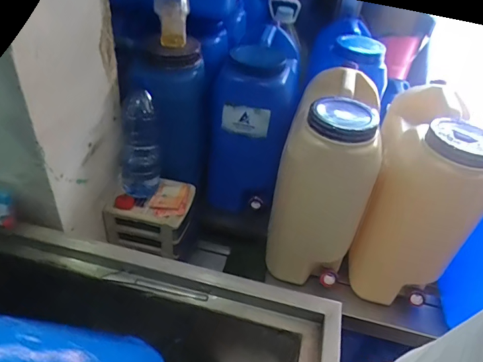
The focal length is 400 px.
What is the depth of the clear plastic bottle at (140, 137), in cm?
81.2
